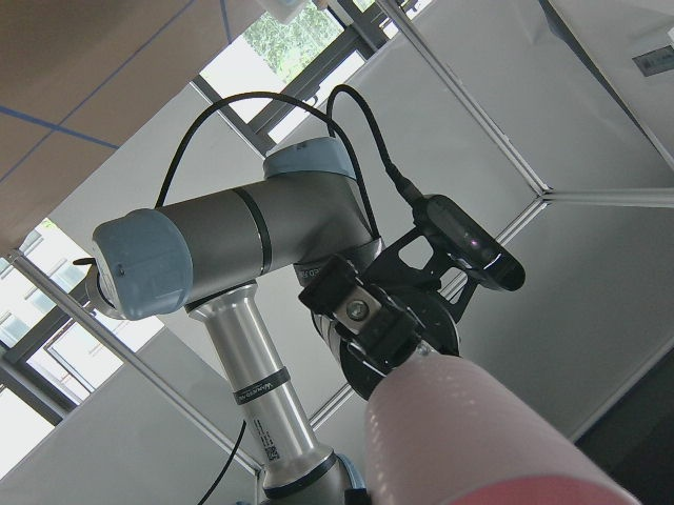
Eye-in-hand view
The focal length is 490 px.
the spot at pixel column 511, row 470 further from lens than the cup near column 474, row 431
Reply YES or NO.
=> NO
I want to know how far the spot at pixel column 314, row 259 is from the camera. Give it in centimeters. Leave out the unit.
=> 42.2
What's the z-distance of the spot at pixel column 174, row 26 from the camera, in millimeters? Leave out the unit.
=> 919
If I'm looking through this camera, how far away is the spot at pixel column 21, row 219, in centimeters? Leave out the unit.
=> 113.0
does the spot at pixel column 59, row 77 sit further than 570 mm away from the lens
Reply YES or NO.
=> YES
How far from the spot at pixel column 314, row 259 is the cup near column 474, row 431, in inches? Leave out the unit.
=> 11.7
